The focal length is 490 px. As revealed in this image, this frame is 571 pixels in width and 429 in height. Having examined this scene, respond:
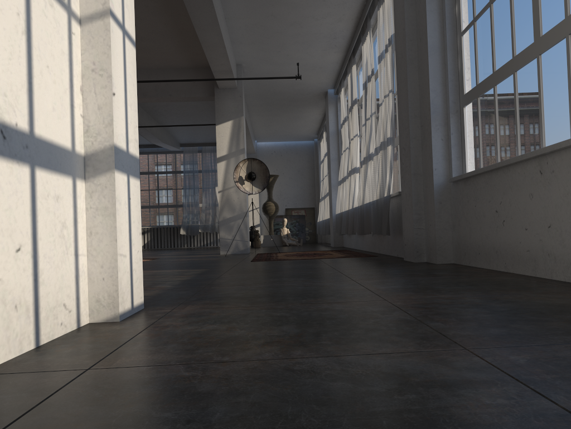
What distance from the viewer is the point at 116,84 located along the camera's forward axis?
2309 mm

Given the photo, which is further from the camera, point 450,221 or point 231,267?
point 231,267

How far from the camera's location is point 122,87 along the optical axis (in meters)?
2.39

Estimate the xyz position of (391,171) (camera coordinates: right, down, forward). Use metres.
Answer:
(1.11, -0.71, 6.47)

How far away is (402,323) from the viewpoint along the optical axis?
1.91m

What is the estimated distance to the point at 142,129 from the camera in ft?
45.9

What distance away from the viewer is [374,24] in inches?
321

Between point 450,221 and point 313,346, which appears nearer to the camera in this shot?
point 313,346

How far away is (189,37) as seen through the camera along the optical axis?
889 cm

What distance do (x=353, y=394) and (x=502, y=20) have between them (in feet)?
12.8

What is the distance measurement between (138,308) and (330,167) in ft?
33.8

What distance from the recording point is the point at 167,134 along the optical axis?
655 inches

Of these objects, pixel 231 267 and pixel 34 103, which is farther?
pixel 231 267

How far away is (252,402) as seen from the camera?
3.52 feet

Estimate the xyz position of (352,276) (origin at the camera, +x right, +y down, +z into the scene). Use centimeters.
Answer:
(37, 42, 400)

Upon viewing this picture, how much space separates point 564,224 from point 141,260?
99.8 inches

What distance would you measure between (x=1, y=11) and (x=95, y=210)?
0.89 m

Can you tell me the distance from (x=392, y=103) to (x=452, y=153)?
180cm

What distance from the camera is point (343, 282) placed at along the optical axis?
11.7 ft

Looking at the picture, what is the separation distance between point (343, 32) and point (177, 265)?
17.0 feet

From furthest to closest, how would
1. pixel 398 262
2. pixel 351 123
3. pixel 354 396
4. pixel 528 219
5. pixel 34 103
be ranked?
pixel 351 123 > pixel 398 262 > pixel 528 219 > pixel 34 103 > pixel 354 396

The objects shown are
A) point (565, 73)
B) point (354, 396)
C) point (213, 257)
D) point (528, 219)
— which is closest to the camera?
point (354, 396)

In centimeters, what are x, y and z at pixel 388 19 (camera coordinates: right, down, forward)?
(111, -279, 671)
